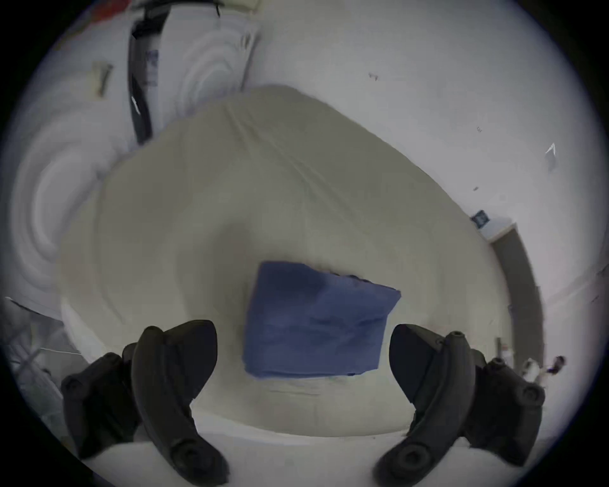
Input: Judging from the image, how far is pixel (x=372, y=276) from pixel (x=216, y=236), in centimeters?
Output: about 29.8 centimeters
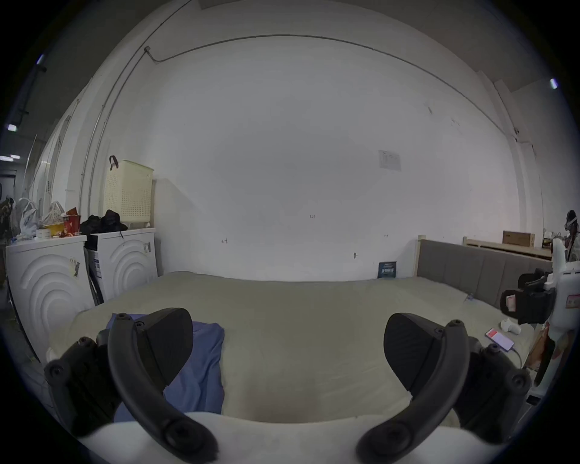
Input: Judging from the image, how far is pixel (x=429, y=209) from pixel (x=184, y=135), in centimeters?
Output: about 193.8 centimeters
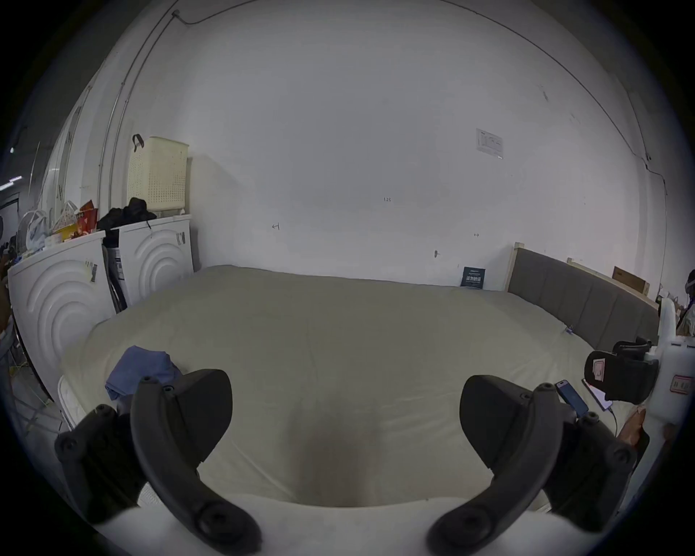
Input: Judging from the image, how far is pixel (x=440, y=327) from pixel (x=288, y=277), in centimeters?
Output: about 69.1 centimeters
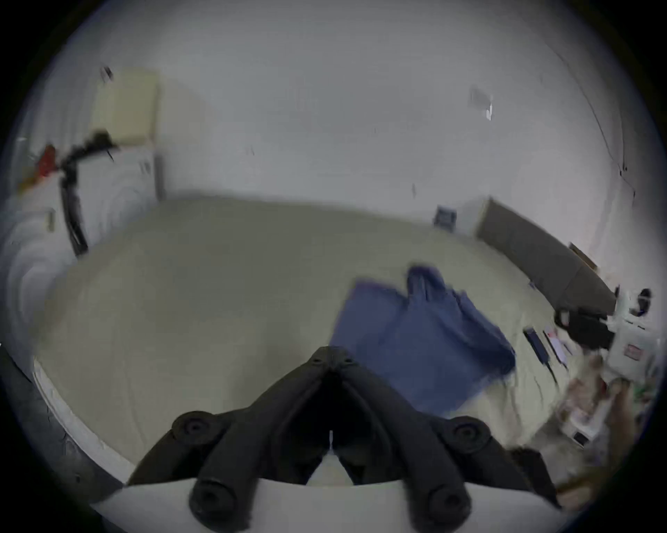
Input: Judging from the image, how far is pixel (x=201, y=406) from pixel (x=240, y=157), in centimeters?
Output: about 109.7 centimeters
